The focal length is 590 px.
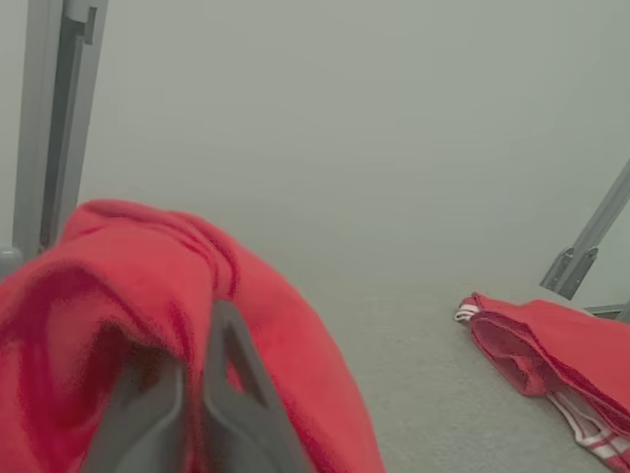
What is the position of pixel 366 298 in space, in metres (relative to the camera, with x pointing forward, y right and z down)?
(0.497, 0.041, 0.052)

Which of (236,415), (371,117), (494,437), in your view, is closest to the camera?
(236,415)

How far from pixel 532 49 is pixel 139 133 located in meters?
0.542

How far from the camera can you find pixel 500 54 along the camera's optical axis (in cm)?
82.8

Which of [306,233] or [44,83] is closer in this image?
[44,83]

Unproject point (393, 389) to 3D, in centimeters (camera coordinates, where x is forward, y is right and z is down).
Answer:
(38.2, 4.9, 9.8)

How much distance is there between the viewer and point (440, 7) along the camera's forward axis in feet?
2.421

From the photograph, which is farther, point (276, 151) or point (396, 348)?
point (276, 151)

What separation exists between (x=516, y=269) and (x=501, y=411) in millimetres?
778

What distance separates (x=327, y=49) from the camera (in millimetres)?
684

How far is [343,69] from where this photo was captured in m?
0.712

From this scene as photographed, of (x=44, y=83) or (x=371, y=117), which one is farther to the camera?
(x=371, y=117)

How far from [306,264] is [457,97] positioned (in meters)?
0.297

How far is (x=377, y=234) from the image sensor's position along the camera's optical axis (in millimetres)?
898

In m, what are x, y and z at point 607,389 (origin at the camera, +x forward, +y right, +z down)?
(0.407, 0.186, 0.100)

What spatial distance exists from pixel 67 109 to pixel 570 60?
0.693 m

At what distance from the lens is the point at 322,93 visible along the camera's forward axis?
0.713 m

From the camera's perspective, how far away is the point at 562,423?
0.413m

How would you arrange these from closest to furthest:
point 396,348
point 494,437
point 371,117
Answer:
point 494,437, point 396,348, point 371,117

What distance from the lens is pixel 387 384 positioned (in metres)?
0.384

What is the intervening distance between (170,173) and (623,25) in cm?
67.9

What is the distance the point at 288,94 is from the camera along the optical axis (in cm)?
68.9

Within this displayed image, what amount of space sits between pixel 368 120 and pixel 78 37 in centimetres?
37.4
